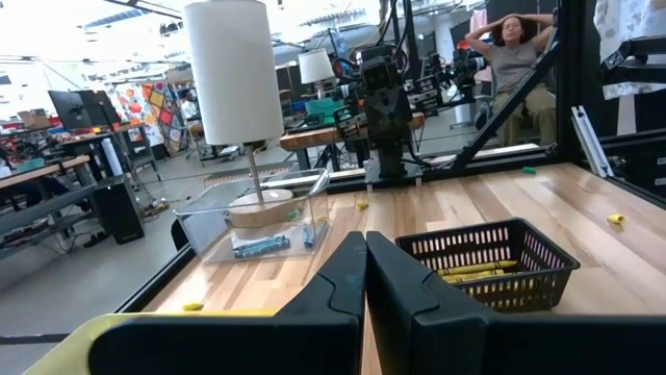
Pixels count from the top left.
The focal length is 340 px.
Q1. Pixel (21, 303) vs pixel (644, 18): is the first one farther from the camera? (yes/no)
A1. yes

Q2. camera to pixel (161, 258) distance pls
Use feet. Digits only.
A2. 9.3

Q3. I want the one farther from the camera, pixel (95, 230) or pixel (146, 61).
A3. pixel (146, 61)

Q4. Pixel (302, 154) vs pixel (288, 252), which is nearer the lens?
A4. pixel (288, 252)

Q5. What's the straight distance from pixel (146, 61) over to pixel (288, 252)? Use feet. Digits only.
A5. 18.3

